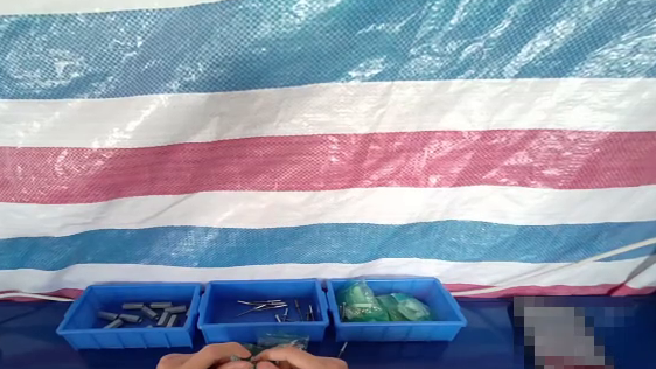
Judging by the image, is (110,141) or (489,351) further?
(489,351)

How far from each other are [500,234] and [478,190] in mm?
82

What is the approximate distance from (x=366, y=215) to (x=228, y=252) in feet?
0.56

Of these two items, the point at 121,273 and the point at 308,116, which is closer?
the point at 308,116

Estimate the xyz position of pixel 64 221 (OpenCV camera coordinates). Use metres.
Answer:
(-0.284, 0.049, 0.358)

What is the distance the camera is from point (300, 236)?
418 mm

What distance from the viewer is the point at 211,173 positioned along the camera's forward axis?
1.204 ft

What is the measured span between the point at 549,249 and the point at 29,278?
0.66m

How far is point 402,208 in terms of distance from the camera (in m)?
0.42

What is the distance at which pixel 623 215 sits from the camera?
1.499 feet

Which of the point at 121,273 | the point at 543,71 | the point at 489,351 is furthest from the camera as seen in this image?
the point at 489,351

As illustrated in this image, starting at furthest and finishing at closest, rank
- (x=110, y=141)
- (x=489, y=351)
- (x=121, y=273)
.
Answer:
(x=489, y=351) > (x=121, y=273) > (x=110, y=141)

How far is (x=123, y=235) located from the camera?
0.40 metres

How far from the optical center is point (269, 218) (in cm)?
39.6

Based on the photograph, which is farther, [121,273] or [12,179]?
[121,273]

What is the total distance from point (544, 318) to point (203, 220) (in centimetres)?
46.2

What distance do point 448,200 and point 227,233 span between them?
24.8cm

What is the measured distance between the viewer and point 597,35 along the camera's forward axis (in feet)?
1.18

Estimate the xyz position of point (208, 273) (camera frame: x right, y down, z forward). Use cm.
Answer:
(-15.0, 14.7, 42.8)

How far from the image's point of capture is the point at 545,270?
0.49m

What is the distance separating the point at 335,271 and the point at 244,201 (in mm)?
168

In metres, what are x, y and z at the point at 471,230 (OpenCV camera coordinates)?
(0.164, 0.073, 0.444)

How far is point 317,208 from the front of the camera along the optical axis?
401 mm
